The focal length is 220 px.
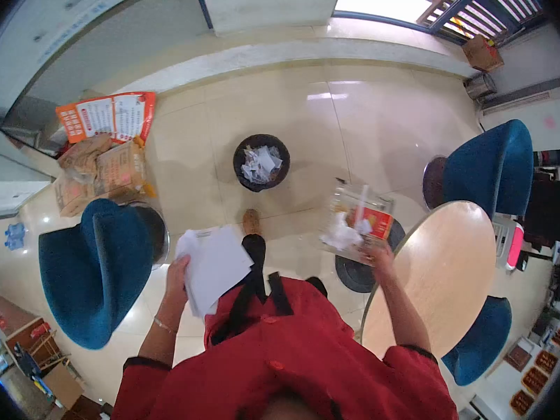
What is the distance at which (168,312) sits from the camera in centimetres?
36.8

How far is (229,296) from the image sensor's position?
471mm

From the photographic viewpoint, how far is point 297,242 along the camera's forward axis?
128.5 cm

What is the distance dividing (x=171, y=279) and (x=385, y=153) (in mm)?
1346

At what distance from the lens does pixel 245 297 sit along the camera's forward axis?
0.472 metres

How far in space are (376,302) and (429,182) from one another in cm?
111.3

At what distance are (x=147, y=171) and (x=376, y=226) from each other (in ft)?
4.427

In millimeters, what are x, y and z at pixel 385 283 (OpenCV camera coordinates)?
(246, 172, 442)

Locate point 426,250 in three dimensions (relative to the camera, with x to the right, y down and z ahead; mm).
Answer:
(480, 135, 577)

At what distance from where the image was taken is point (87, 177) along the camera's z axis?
98.4cm

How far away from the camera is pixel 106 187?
0.973m

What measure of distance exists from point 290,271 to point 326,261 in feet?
0.858

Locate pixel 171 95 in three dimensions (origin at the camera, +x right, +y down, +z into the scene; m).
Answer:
(-0.694, -0.729, 1.105)

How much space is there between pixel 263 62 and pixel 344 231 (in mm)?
1144

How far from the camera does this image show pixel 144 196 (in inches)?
44.56

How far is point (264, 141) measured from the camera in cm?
101.2

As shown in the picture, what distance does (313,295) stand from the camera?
0.492 meters

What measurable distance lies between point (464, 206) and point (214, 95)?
145.6 centimetres
